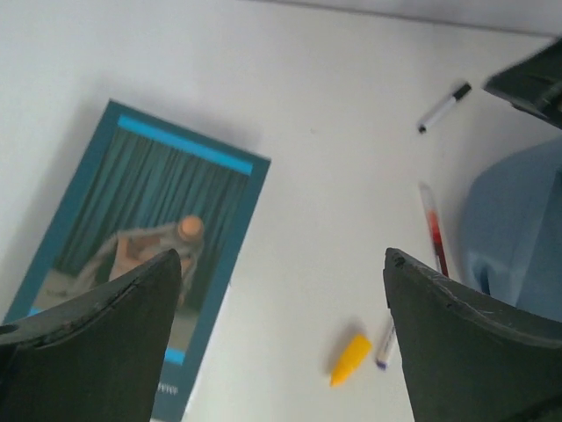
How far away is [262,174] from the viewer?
1.303 ft

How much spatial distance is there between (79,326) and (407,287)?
0.301 ft

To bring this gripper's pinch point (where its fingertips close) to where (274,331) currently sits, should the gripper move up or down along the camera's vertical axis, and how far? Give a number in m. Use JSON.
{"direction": "down", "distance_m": 0.111}

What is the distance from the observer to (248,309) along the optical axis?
402 millimetres

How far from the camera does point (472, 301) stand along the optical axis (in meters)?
0.091

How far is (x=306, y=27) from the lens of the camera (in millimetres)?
493

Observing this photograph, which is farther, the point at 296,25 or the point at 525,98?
the point at 296,25

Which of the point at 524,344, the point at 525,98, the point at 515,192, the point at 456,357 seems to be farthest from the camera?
the point at 515,192

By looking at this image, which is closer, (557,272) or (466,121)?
(557,272)

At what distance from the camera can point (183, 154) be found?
38.9cm

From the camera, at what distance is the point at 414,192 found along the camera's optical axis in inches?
18.48

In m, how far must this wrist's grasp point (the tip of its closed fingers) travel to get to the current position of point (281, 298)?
0.273

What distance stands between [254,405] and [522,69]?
15.73 inches

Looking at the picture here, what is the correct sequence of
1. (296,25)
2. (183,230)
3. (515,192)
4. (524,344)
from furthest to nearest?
(296,25) → (515,192) → (183,230) → (524,344)

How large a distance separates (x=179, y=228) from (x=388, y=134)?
0.286m

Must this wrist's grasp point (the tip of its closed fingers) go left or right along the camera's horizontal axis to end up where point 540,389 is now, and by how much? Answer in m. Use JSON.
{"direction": "right", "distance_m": 0.040}

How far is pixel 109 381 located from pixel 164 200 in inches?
11.82

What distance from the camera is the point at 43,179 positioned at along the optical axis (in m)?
0.391

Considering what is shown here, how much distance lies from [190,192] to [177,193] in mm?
13

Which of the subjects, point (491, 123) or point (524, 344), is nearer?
point (524, 344)

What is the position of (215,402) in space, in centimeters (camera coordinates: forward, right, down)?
(37.6, -6.6, 19.1)

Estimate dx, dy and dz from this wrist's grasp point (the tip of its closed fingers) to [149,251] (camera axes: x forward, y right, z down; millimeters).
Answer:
(214, -126, 20)

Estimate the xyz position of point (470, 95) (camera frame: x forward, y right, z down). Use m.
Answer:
(0.521, 0.264, -0.161)

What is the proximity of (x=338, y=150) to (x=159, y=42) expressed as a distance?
0.250 meters

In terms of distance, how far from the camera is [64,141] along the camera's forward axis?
403 mm

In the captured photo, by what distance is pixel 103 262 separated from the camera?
1.159 feet

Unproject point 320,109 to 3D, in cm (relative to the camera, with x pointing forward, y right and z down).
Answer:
(47.0, 4.9, -12.6)
